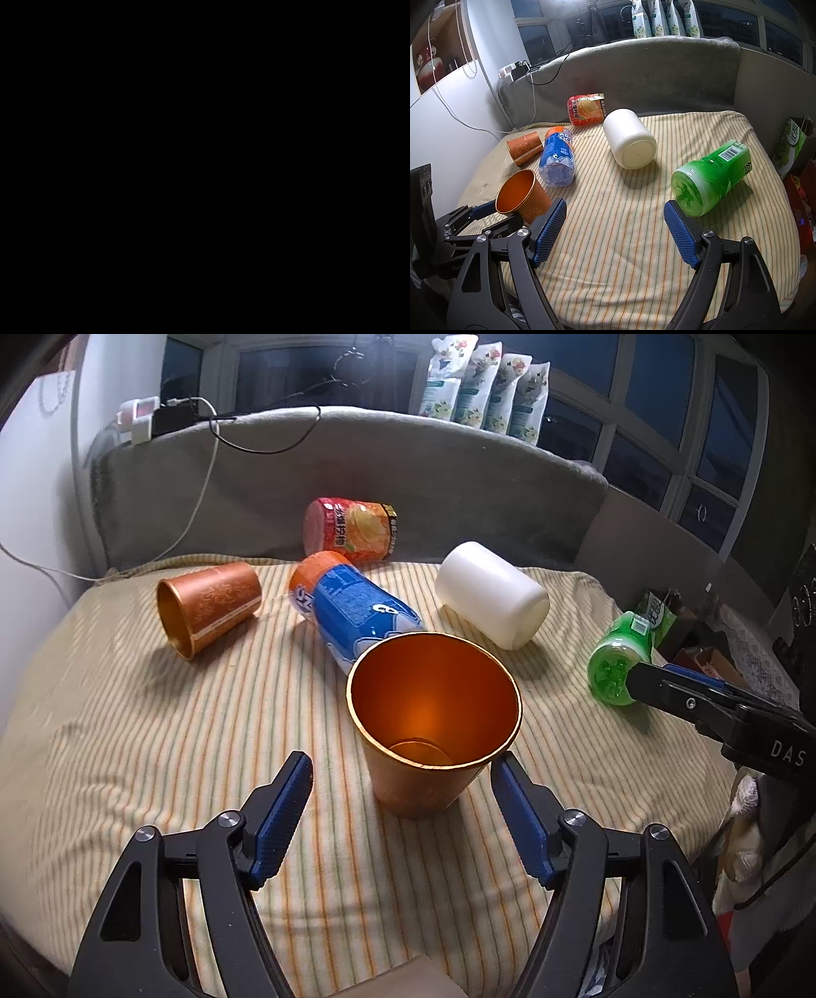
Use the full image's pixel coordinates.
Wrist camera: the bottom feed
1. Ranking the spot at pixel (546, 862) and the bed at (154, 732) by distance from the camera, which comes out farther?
The bed at (154, 732)
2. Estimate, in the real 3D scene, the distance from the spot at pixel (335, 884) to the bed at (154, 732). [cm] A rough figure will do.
16 cm
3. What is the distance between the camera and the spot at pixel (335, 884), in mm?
134 mm
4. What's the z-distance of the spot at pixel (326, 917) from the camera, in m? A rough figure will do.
0.12 m
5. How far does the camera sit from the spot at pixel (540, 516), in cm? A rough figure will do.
44 cm
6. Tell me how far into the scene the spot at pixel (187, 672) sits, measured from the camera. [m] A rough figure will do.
0.22 m
